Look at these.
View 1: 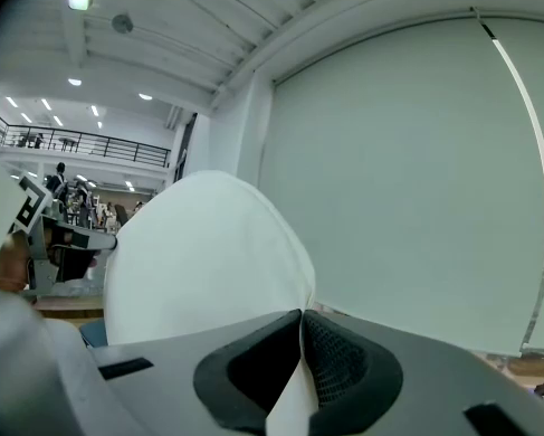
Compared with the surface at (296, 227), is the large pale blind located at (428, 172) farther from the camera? No.
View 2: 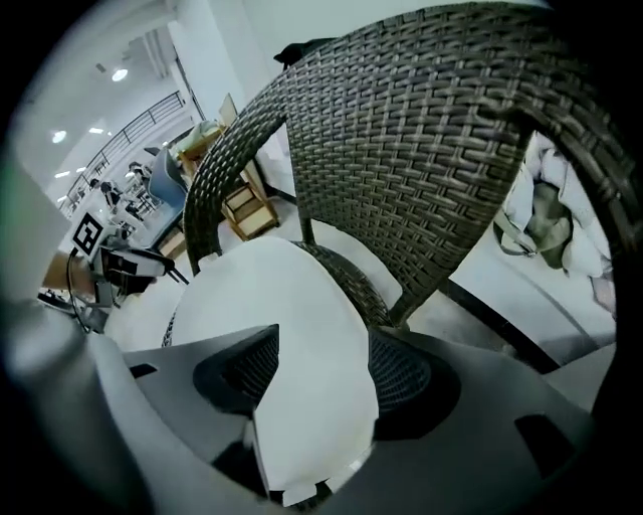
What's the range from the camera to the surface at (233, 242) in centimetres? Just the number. 107.5
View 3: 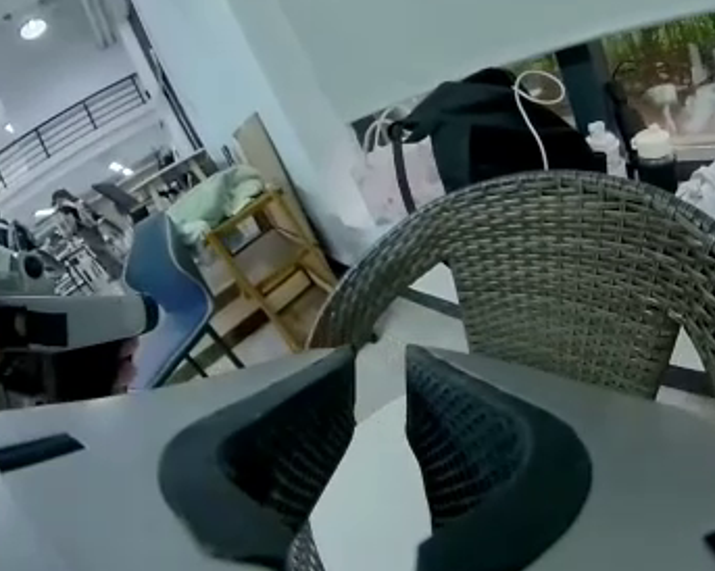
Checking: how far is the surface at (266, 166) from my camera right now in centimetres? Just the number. 159.1
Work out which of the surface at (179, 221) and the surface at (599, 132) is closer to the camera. surface at (599, 132)
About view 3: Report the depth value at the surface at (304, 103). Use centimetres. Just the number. 105.9
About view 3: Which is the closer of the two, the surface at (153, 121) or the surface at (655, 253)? surface at (655, 253)
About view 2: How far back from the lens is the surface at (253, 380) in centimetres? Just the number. 5.9
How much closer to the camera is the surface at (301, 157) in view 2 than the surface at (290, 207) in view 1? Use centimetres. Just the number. 91.2
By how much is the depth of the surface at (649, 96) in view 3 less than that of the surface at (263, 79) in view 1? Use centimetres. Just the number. 86.1
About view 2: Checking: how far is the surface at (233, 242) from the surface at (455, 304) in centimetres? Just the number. 138.8
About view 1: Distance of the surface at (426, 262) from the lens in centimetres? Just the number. 48.4
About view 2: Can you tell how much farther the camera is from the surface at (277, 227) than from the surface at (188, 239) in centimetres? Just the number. 75.0
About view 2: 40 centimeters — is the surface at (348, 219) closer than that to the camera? Yes.
